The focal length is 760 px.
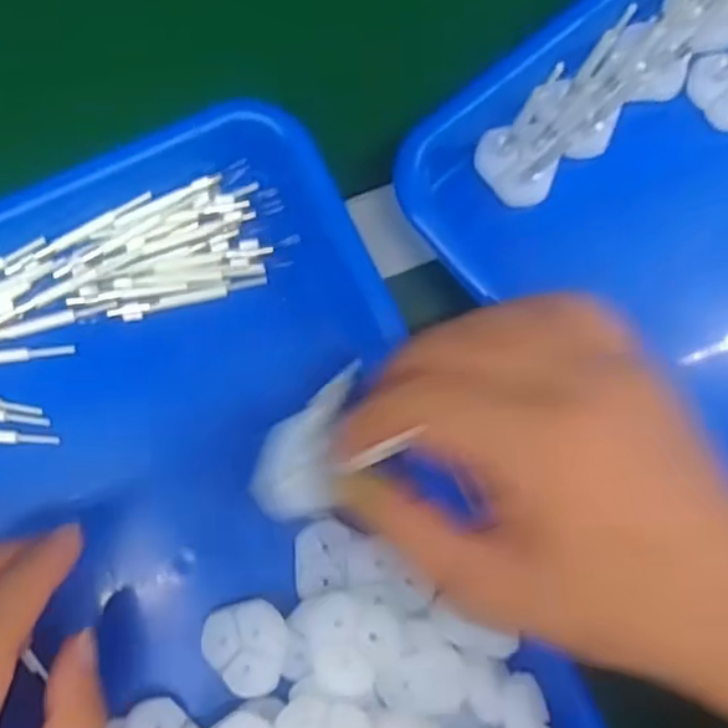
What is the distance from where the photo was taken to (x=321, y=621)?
11.71 inches

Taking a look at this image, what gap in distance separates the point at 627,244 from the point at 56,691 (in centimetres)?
31.8

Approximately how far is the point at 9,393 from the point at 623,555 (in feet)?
0.79

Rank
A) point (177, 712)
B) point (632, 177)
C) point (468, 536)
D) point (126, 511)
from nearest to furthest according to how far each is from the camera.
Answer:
point (468, 536)
point (177, 712)
point (126, 511)
point (632, 177)

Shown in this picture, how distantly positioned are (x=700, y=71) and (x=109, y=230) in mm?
278

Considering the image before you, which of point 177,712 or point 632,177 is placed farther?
point 632,177

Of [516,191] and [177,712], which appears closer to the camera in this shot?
[177,712]

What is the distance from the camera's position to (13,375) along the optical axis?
308mm

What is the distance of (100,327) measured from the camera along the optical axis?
318 mm

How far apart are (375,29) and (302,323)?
1.949 feet

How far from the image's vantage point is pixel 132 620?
327mm

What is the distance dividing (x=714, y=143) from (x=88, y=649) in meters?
0.36

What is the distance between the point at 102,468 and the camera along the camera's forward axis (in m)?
0.33

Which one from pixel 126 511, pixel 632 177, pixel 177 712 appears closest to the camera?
pixel 177 712

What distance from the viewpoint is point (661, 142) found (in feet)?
1.26

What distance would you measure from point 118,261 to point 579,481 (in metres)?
0.21

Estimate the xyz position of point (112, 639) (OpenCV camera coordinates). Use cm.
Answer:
(-11.2, 12.2, 32.0)

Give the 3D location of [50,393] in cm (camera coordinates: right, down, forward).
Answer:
(-13.5, 1.3, 31.3)

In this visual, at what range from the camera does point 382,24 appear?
2.715 ft

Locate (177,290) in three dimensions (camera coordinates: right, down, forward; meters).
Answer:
(-0.082, -0.031, 0.325)

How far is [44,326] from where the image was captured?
0.31 m

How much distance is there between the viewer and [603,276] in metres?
0.38

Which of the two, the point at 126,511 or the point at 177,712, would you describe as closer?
the point at 177,712
